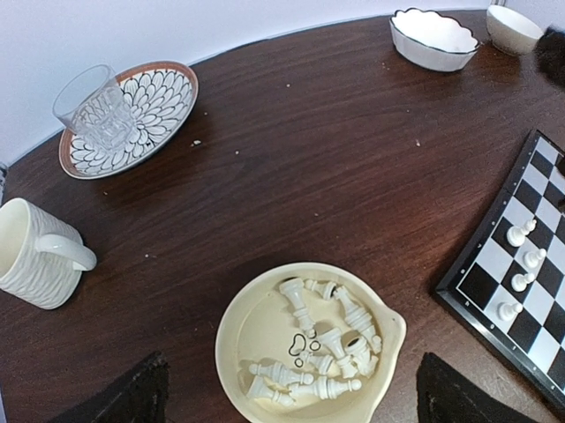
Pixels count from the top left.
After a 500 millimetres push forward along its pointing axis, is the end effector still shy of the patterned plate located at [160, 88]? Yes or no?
No.
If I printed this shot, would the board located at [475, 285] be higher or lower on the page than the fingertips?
Higher.
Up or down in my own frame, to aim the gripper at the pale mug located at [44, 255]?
Down.
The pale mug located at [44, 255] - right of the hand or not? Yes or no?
No.
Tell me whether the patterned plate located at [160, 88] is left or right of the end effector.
Left.
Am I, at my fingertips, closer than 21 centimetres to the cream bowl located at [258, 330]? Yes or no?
Yes.
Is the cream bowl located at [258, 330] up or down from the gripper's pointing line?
Down.
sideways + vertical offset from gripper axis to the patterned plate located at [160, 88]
18.9 centimetres to the left; 10.6 centimetres up.
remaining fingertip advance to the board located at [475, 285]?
Around 11.1 centimetres.
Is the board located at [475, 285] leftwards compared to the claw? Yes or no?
No.
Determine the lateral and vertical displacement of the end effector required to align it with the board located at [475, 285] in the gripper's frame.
15.4 centimetres to the right; 5.3 centimetres down.
